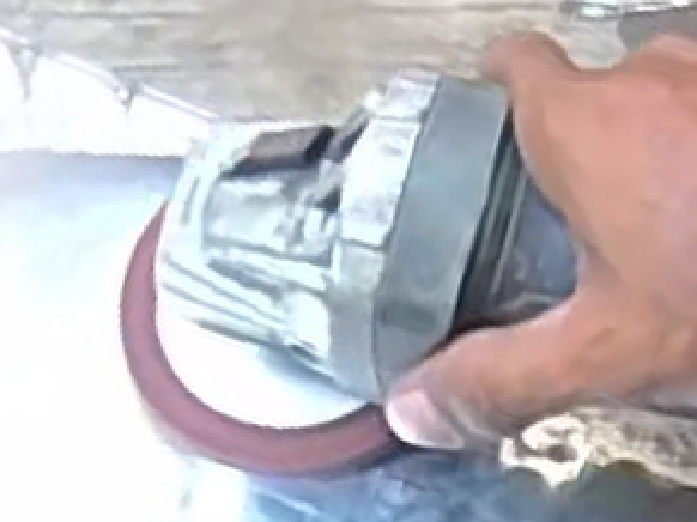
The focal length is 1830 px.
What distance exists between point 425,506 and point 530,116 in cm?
12.4

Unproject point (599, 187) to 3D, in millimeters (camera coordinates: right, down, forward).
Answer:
(53, -15, 386)

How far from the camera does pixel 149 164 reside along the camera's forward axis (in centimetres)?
57.3

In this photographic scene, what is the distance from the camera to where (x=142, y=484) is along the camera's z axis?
50.9cm

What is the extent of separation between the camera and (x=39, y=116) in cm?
58.7

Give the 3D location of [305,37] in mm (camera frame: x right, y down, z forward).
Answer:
(-22, -117, 959)

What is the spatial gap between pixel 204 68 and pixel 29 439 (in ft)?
1.490

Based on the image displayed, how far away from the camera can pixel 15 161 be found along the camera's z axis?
0.576m

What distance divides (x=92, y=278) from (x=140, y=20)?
0.437 m

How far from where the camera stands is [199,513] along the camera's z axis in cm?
49.5

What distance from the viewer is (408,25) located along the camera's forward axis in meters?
0.958

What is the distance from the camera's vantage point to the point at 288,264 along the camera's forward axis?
43.6 centimetres

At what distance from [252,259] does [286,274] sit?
0.44 inches

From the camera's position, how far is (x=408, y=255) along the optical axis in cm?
40.8

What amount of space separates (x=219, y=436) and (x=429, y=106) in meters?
0.117

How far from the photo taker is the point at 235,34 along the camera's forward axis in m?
0.962

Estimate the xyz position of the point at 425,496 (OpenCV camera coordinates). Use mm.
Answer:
(20, 62, 485)
